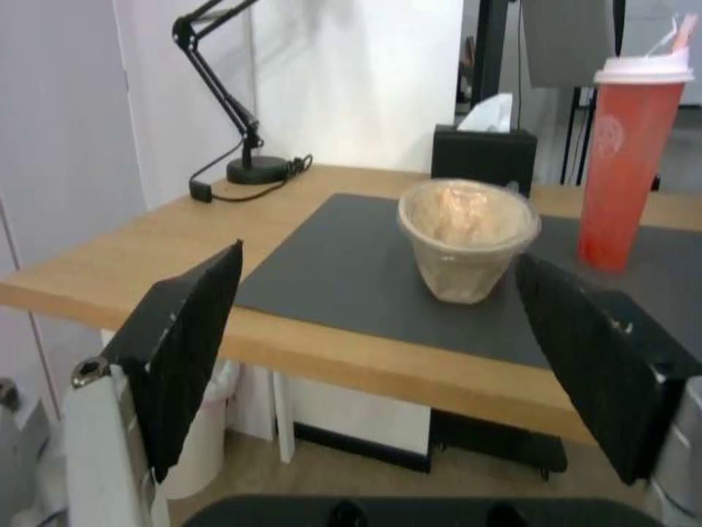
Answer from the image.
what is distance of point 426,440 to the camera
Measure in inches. Around 45.7 in.
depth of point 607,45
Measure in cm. Around 150.4 cm.
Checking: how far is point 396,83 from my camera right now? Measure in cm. Around 87.1 cm.
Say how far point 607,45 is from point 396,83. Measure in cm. Around 123.0 cm.
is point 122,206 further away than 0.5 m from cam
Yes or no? Yes.
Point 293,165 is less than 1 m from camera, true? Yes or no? Yes.
